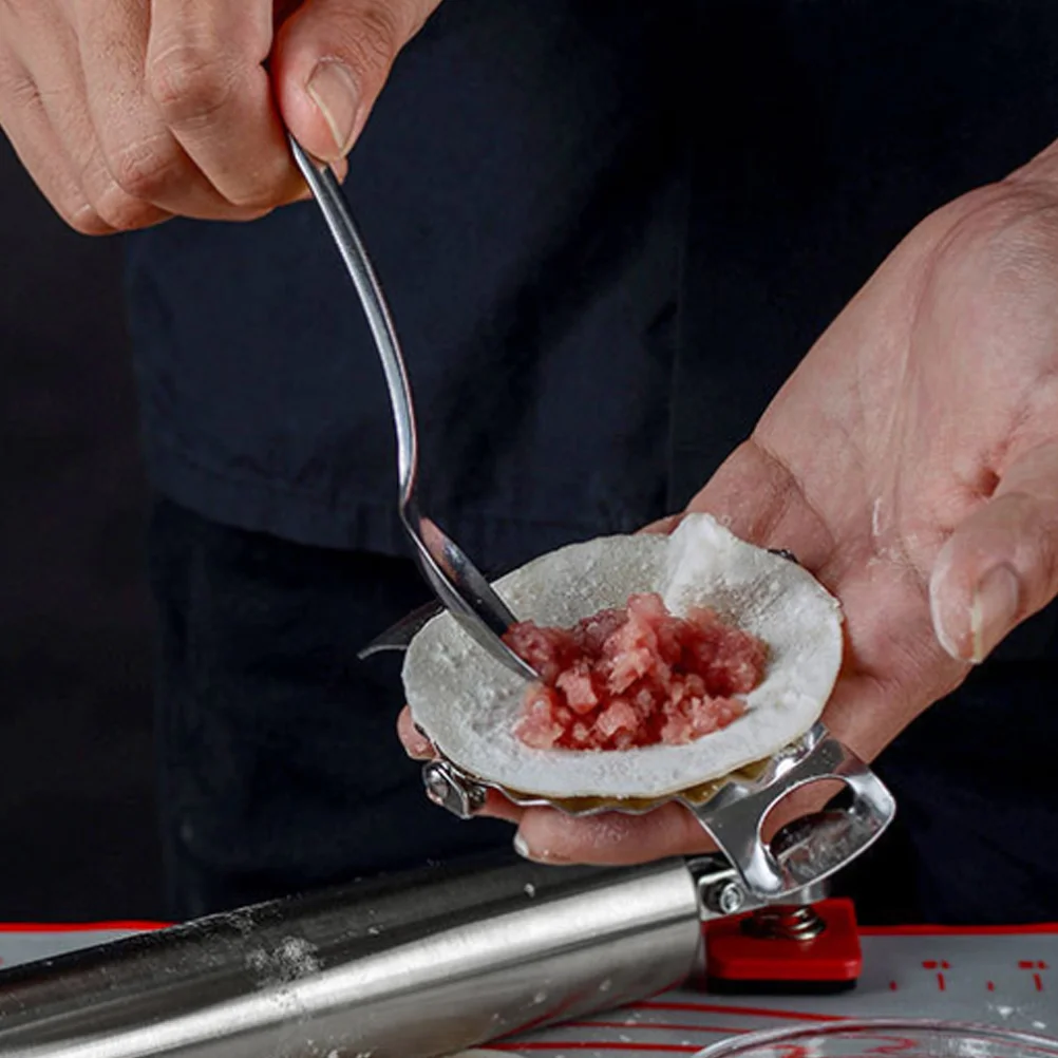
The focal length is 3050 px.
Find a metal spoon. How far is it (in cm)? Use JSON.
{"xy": [420, 530], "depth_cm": 62.8}
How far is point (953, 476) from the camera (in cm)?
60.0
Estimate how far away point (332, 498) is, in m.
0.744
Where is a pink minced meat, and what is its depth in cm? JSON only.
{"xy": [635, 678], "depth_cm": 59.6}
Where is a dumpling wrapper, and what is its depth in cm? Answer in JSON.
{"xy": [606, 581], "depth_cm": 64.8}
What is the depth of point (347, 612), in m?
0.765
